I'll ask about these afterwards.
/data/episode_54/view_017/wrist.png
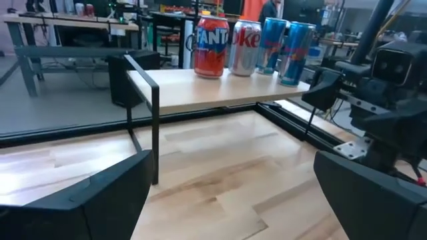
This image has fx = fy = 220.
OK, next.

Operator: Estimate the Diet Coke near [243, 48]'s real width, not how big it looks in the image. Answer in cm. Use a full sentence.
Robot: The Diet Coke near [243, 48] is approximately 6.3 cm in width.
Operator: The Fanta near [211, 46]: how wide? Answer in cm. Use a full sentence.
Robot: The Fanta near [211, 46] measures 6.1 cm across.
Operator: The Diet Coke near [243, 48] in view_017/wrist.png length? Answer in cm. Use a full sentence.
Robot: Lengthwise, the Diet Coke near [243, 48] in view_017/wrist.png comes in at around 12.7 cm.
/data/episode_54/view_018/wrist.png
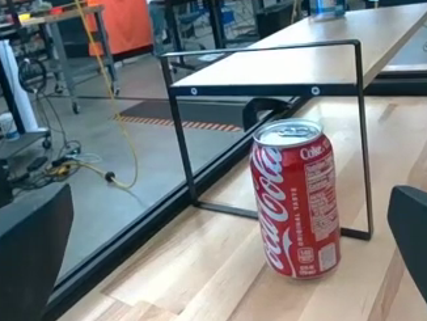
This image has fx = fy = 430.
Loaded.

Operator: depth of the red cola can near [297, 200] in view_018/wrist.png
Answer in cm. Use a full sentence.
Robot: The camera sees the red cola can near [297, 200] in view_018/wrist.png at a depth of 31.7 cm.
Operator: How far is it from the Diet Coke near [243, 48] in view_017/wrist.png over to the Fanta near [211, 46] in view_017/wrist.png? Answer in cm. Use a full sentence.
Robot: The vector from the Diet Coke near [243, 48] in view_017/wrist.png to the Fanta near [211, 46] in view_017/wrist.png has a length of 9.2 cm.
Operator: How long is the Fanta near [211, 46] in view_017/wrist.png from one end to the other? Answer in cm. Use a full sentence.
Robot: The longest measurement of the Fanta near [211, 46] in view_017/wrist.png is around 12.4 cm.
